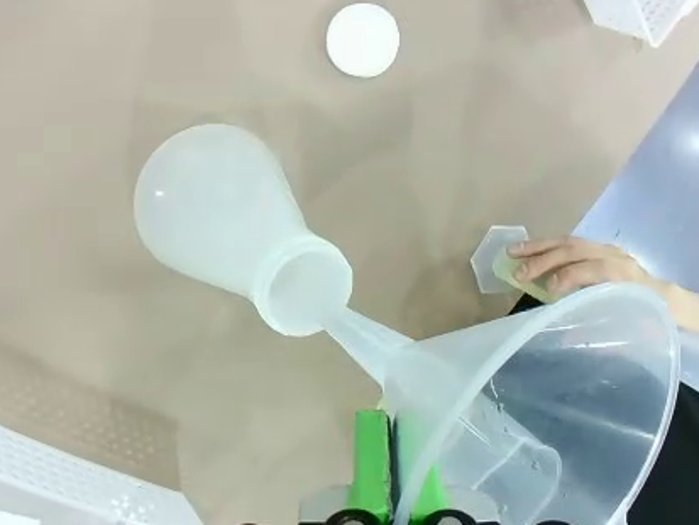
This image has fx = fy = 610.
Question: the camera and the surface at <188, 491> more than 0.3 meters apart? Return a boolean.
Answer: true

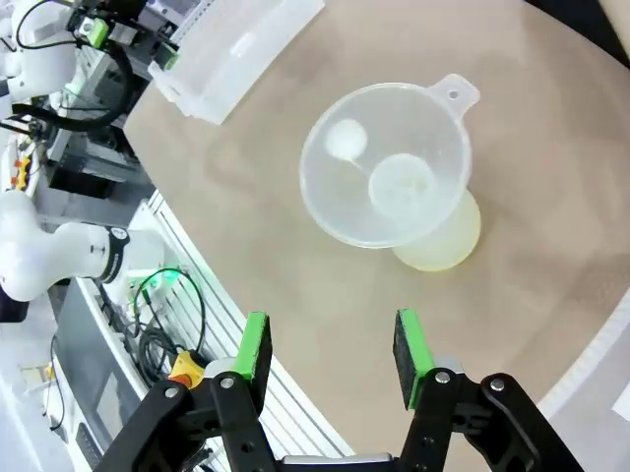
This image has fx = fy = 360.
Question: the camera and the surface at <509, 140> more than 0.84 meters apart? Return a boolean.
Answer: false

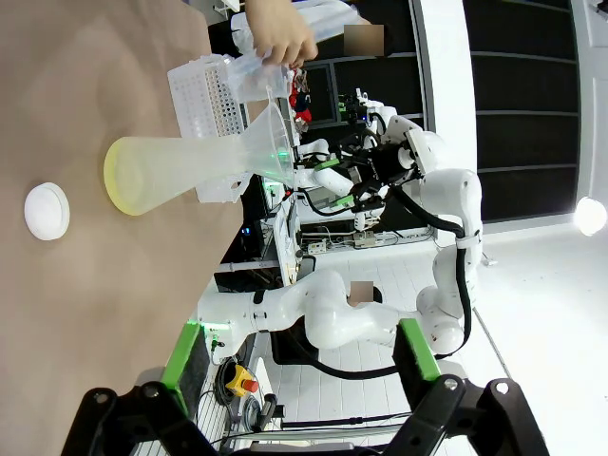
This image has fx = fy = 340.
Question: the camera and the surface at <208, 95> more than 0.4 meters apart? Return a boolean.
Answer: true

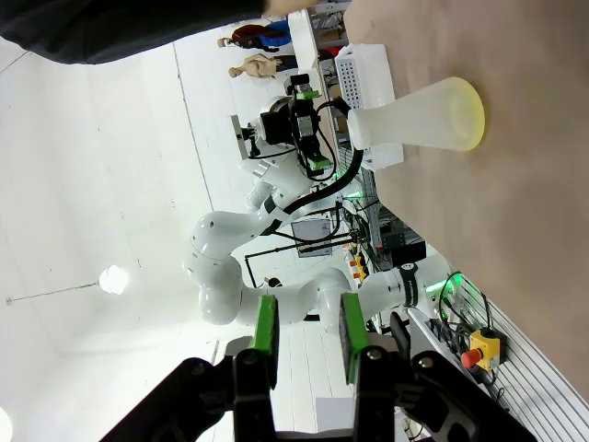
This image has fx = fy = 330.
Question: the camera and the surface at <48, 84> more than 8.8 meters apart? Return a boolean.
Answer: false

